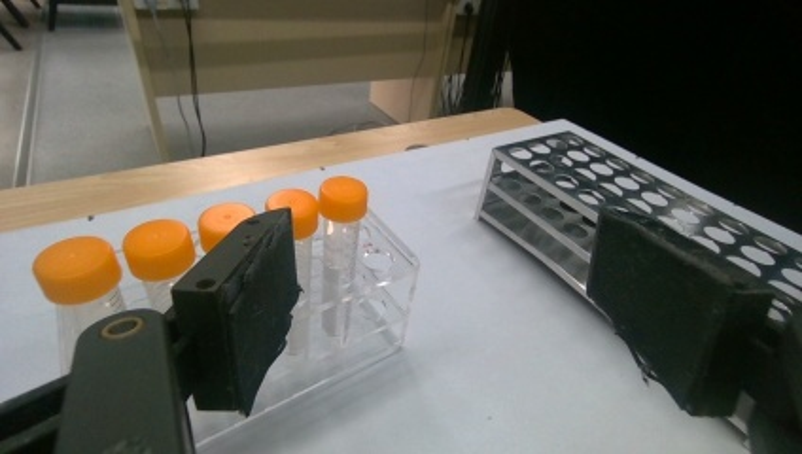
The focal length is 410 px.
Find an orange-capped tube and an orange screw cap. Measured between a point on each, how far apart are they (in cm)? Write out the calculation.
Orange-capped tube: at (222, 218), depth ~ 15.0 cm
Orange screw cap: at (290, 195), depth ~ 16.4 cm
Offset in the image plane ~ 2.3 cm
Depth offset = 16.4 - 15.0 = 1.4 cm
Total distance = sqrt(offset in the image plane**2 + depth offset**2) = sqrt(2.3**2 + 1.4**2) = 2.7 cm
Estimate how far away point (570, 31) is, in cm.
124.7
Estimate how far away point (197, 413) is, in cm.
19.6
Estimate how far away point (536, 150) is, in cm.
34.8
